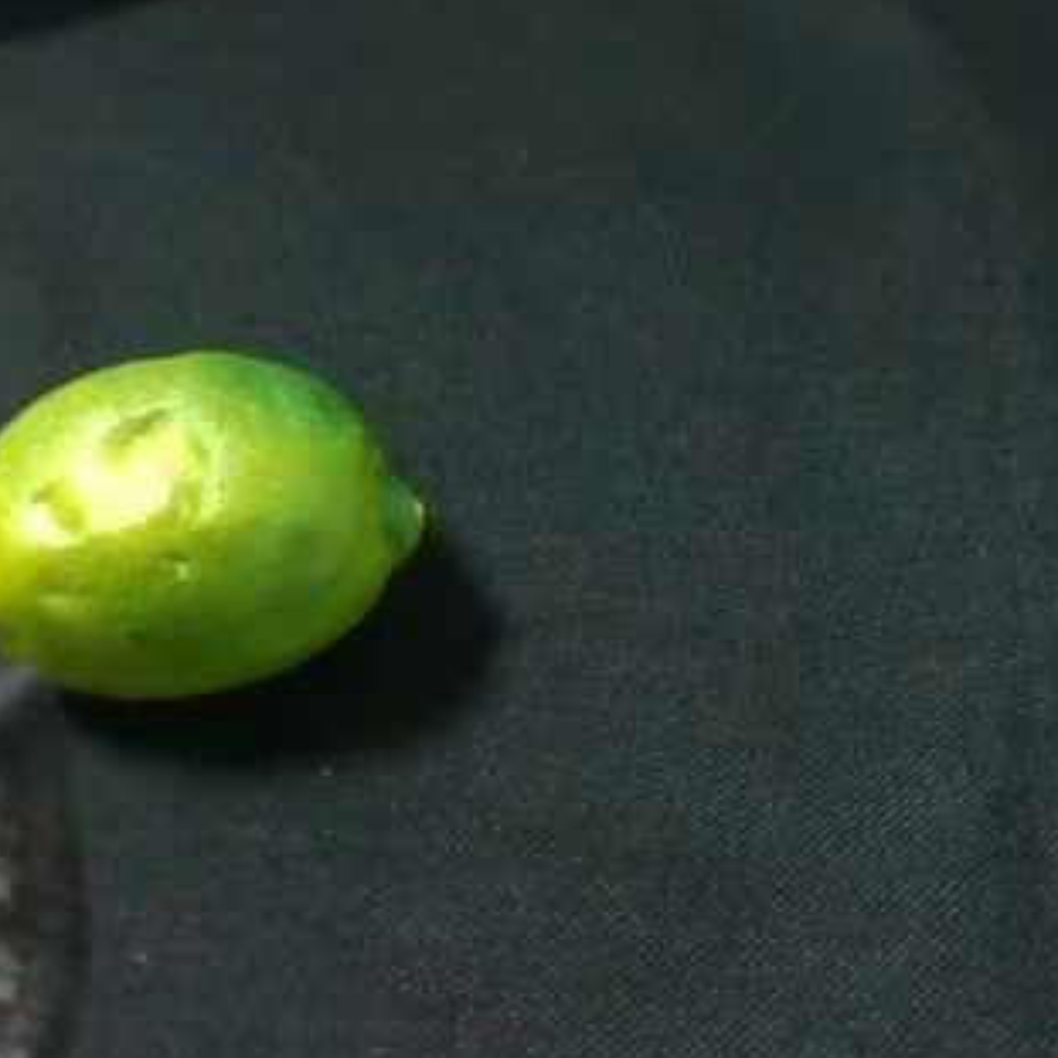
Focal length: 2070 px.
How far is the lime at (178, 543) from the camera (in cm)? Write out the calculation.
Real size: about 6.8 cm
Endpoints: (68, 382), (269, 677)
Size in pixels = sqrt((269 - 68)^2 + (677 - 382)^2) = 357 px
Distance = focal length * real size / size in pixels = 2070 * 6.8 / 357 = 39.4 cm
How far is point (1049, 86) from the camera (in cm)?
57.2
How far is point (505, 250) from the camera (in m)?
0.51
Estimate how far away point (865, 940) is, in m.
0.40
